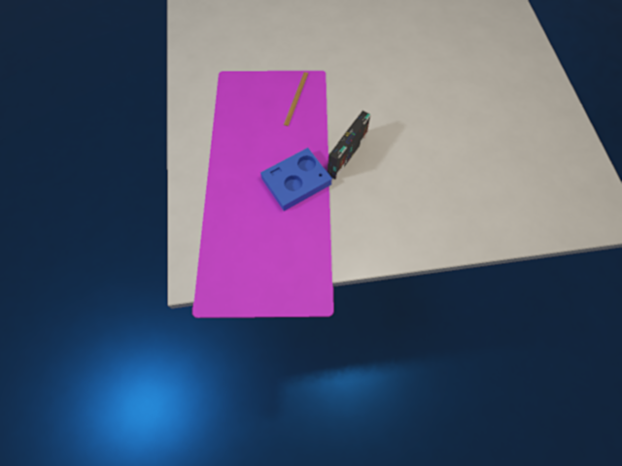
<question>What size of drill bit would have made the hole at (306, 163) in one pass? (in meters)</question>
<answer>0.043</answer>
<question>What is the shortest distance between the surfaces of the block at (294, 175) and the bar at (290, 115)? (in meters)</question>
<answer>0.096</answer>
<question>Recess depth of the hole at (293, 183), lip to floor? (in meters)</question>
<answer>0.019</answer>
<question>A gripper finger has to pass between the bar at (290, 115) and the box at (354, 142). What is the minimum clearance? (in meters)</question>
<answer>0.157</answer>
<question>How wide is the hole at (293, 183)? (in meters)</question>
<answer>0.042</answer>
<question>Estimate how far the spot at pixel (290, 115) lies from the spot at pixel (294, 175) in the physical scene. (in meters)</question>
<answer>0.195</answer>
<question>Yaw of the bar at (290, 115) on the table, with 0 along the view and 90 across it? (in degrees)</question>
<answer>16</answer>
